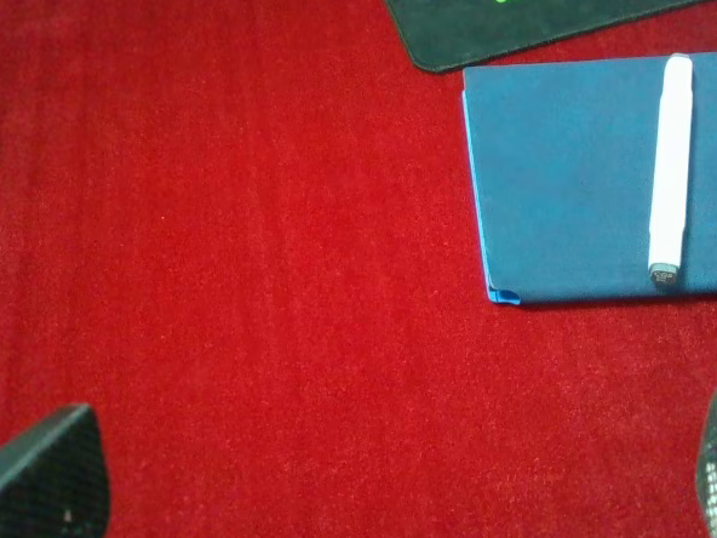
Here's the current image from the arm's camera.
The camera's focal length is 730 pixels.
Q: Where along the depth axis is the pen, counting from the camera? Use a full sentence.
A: The estimated depth of the pen from the camera is 39.6 centimetres.
